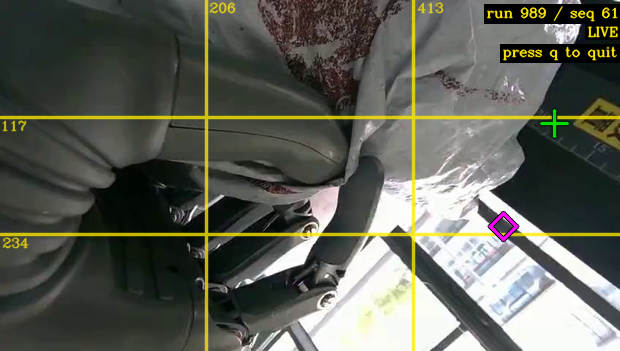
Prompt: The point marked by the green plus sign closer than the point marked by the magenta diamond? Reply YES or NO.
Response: YES

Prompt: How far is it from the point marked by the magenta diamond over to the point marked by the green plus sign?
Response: roughly 2.56 meters

